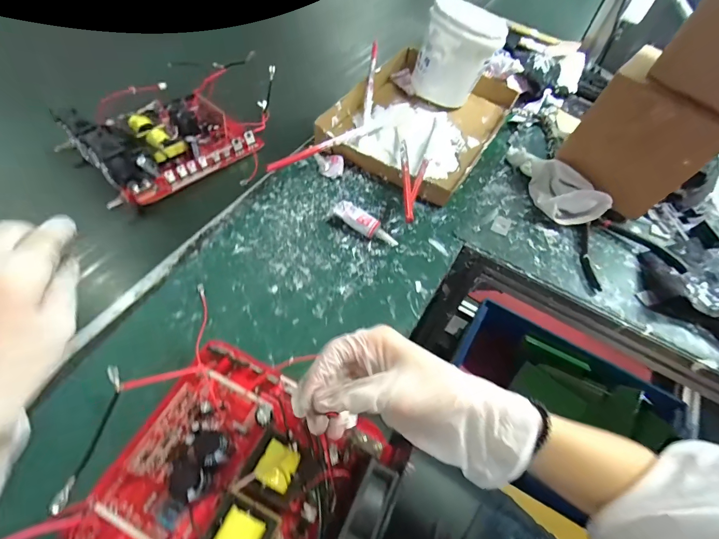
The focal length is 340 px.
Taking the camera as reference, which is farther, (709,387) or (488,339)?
(488,339)

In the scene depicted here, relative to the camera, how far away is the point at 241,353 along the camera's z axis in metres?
0.350

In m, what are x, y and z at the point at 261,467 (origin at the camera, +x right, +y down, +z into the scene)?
(-0.078, 0.157, 0.272)

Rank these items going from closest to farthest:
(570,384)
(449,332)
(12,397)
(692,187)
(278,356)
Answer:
(12,397) < (278,356) < (692,187) < (570,384) < (449,332)

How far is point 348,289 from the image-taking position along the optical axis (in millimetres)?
400

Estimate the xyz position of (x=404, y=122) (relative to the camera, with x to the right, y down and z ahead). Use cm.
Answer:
(7.0, -23.2, 54.2)

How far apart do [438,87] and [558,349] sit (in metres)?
0.702

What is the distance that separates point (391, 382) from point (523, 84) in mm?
604

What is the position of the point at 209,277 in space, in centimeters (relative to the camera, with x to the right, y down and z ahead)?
(-17.1, 0.9, 39.2)

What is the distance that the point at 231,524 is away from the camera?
253 mm

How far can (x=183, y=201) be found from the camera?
47.7cm

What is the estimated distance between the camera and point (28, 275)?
0.176 meters

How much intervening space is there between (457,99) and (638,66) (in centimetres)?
23.3

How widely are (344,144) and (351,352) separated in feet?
1.088

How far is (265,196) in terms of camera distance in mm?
458

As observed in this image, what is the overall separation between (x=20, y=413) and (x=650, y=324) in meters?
0.549

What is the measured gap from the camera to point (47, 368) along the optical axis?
18.4cm

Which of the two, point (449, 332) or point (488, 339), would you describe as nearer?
point (488, 339)

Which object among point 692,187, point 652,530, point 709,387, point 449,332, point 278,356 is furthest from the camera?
point 449,332

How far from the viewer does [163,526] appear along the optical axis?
10.70 inches

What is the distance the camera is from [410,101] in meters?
0.581

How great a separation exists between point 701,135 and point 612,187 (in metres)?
0.139

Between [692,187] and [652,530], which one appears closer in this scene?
[652,530]
